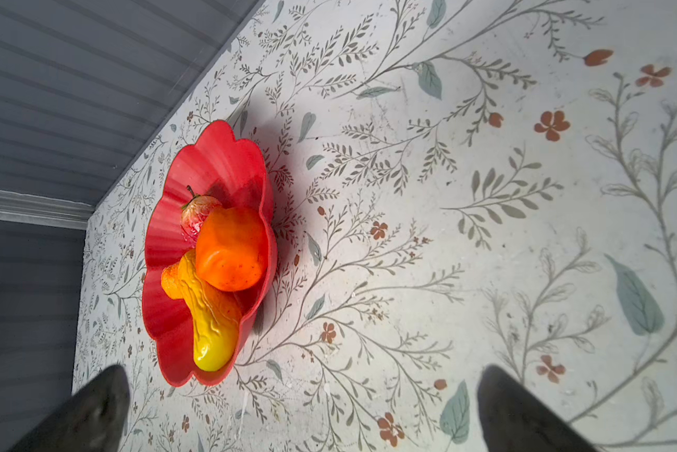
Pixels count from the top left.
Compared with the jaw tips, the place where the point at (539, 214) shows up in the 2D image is higher.
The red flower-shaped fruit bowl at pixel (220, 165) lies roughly 34.5 cm from the fingertips.
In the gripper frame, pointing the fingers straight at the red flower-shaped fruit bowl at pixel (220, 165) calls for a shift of 9.6 cm left and 8.1 cm down.
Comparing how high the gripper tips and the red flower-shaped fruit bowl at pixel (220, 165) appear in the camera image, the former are lower.
